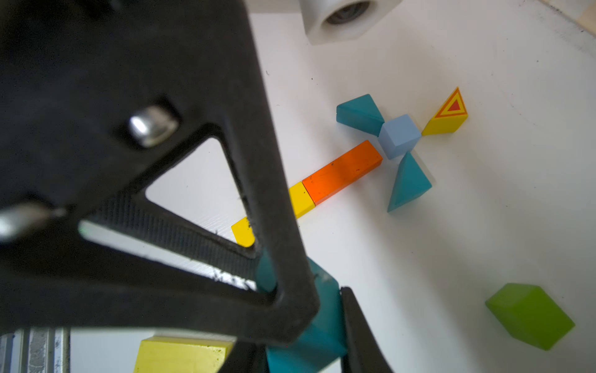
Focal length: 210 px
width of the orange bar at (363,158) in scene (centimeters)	3.1
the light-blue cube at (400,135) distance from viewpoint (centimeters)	22.3
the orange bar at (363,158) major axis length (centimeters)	9.0
